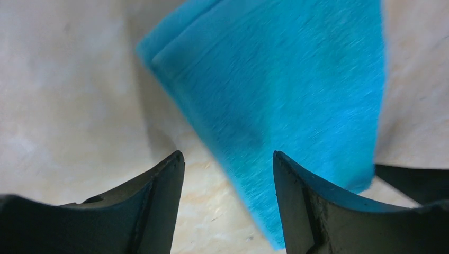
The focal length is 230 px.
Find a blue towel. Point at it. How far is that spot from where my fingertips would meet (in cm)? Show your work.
Where the fingertips would meet: at (228, 156), depth ≈ 14.9 cm
Blue towel: at (266, 66), depth ≈ 14.2 cm
Forward = object depth - fingertip depth = 14.2 - 14.9 = -0.7 cm
Right of the fingertips ≈ 2.3 cm
Down from the fingertips ≈ -5.7 cm
Total distance = √(forward² + right² + down²) = √((-0.7)² + 2.3² + (-5.7)²) = 6.2 cm
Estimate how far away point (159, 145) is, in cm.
14.5
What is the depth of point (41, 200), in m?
0.133
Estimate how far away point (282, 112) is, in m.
0.164
